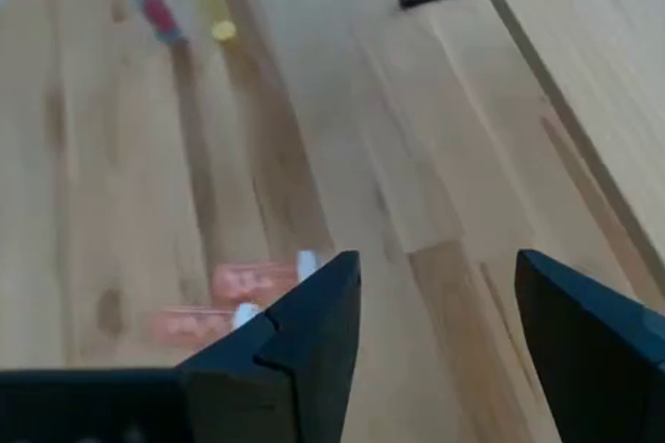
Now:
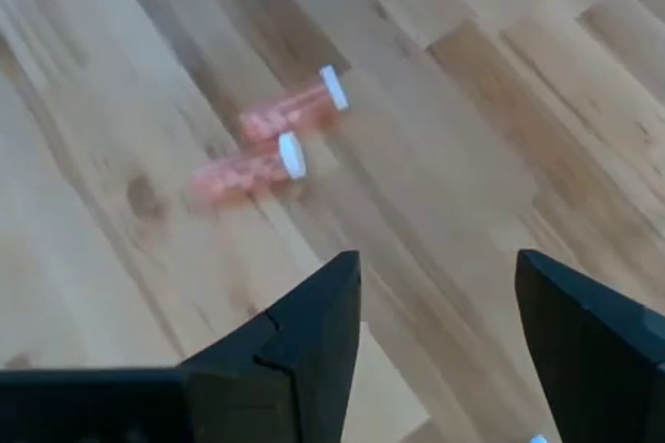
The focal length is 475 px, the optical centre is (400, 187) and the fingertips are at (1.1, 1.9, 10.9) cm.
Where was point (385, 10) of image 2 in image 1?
[382, 205]
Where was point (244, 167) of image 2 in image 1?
[203, 318]
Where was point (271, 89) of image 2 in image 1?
[257, 249]
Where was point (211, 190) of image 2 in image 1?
[166, 328]
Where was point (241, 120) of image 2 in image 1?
[218, 272]
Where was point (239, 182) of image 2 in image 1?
[194, 331]
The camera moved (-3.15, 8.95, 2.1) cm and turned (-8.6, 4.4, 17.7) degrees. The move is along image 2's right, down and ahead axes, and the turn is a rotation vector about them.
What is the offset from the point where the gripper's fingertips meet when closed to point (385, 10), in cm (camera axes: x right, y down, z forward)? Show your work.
Same point in image 1: (382, 205)
Lens distortion: small
Corrected for the turn = (382, 205) rotated by (8.6, -4.4, -17.7) degrees = (341, 145)
Parallax in y = 145 − 10 = 135 px
Pixels from centre = 145 − 187 = -42 px
Depth = (focal length × move down − pixels from centre × move ahead) ÷ parallax = (475 × 8.95 − (-42) × 2.1) ÷ 135 = (4251.25 − (-88.2)) ÷ 135 = 4339.45 ÷ 135 = 32.1 cm
Right of the camera = (x − centre x) × depth ÷ focal length = (385 − 400) × 32.1 ÷ 475 = -1.0 cm
Down from the camera = (y − centre y) × depth ÷ focal length = (10 − 187) × 32.1 ÷ 475 = -12.0 cm
Offset = (right, down, depth) − fingertips = (-1.0, -12.0, 32.1) − (1.1, 1.9, 10.9) = (-2.1, -13.9, 21.2) cm
If I closed now, would that point be between the fingertips? no
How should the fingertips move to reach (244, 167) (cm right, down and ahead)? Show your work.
Same point in image 1: (203, 318)
Lens distortion: small
Corrected for the turn = (203, 318) rotated by (8.6, -4.4, -17.7) degrees = (207, 306)
Parallax in y = 306 − 167 = 139 px
Pixels from centre = 306 − 187 = 119 px
Depth = (focal length × move down − pixels from centre × move ahead) ÷ parallax = (475 × 8.95 − 119 × 2.1) ÷ 139 = (4251.25 − 249.9) ÷ 139 = 4001.35 ÷ 139 = 28.8 cm
Right of the camera = (x − centre x) × depth ÷ focal length = (244 − 400) × 28.8 ÷ 475 = -9.5 cm
Down from the camera = (y − centre y) × depth ÷ focal length = (167 − 187) × 28.8 ÷ 475 = -1.2 cm
Offset = (right, down, depth) − fingertips = (-9.5, -1.2, 28.8) − (1.1, 1.9, 10.9) = (-10.6, -3.1, 17.9) cm
If I closed now, would that point be between the fingertips? no
